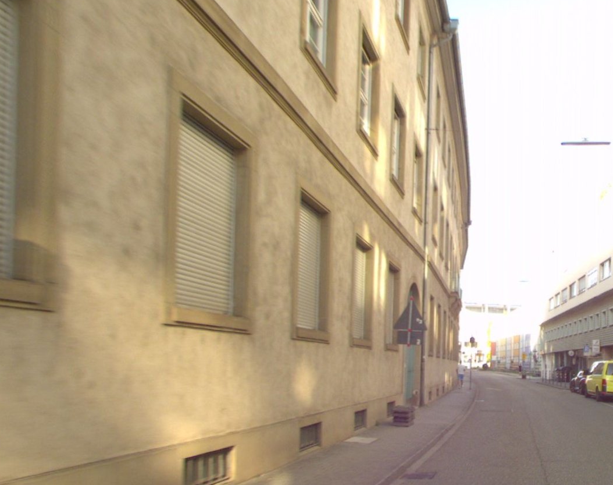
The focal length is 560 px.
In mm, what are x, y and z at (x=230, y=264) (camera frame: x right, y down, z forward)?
(-835, 290, 7406)

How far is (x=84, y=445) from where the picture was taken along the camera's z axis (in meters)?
4.91

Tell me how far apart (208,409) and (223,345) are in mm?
754

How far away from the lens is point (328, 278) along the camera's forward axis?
33.5ft

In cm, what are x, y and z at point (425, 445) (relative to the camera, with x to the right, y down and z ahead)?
(209, 360, 983)

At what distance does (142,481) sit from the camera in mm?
5404

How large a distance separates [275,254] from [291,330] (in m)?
1.14

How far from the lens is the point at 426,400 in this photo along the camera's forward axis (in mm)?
18707

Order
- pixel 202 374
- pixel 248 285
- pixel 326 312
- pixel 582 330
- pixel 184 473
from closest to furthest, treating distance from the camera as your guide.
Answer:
pixel 184 473 → pixel 202 374 → pixel 248 285 → pixel 326 312 → pixel 582 330

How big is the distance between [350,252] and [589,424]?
25.4ft

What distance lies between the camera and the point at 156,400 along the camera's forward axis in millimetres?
5701

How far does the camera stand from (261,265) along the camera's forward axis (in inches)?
307

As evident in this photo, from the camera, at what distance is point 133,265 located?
5.62m

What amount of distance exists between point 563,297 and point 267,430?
51.4m

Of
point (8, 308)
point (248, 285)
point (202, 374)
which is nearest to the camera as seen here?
point (8, 308)

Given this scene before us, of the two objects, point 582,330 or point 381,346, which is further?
point 582,330

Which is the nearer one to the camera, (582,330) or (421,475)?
(421,475)

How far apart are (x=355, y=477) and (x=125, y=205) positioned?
4.04m

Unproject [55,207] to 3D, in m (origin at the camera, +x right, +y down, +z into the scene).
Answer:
(-1.69, -0.19, 4.90)

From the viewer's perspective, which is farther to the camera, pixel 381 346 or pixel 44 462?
pixel 381 346

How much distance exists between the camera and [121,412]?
5.28m

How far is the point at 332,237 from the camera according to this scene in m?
10.4

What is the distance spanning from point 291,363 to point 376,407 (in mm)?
5091
